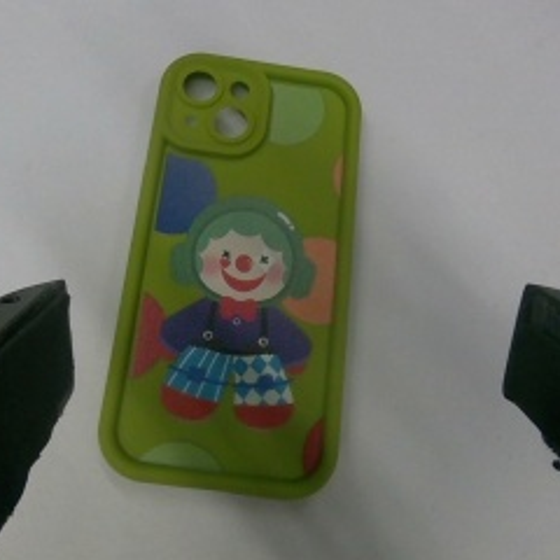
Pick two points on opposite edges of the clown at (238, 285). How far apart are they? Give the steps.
True span ≈ 6.3 cm
Opposite edges: (233, 385), (244, 198)
Span in the image = √((244 − 233)² + (385 − 198)²) = 187 px
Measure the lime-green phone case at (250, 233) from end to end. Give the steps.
True span ≈ 14.7 cm
Opposite edges: (211, 486), (277, 66)
Span in the image = √((277 − 211)² + (486 − 66)²) = 425 px
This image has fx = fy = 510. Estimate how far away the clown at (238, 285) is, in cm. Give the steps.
Depth = focal length × true span / span in the image = 510 × 6.3 / 187 = 17.2 cm
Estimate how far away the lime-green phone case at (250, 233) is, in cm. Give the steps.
Depth = focal length × true span / span in the image = 510 × 14.7 / 425 = 17.6 cm
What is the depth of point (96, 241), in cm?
18.0
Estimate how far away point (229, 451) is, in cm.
15.7
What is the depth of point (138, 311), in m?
0.165
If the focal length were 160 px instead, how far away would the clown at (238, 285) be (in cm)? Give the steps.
Depth = focal length × true span / span in the image = 160 × 6.3 / 187 = 5.4 cm
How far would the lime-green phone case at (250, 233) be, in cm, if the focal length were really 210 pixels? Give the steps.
Depth = focal length × true span / span in the image = 210 × 14.7 / 425 = 7.3 cm
